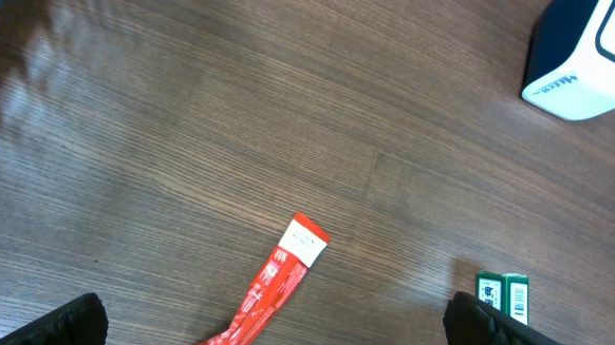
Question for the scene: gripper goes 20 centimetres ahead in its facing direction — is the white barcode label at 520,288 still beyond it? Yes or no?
no

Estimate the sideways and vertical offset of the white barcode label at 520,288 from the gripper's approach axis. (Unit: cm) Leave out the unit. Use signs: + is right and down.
(20.5, 12.7)

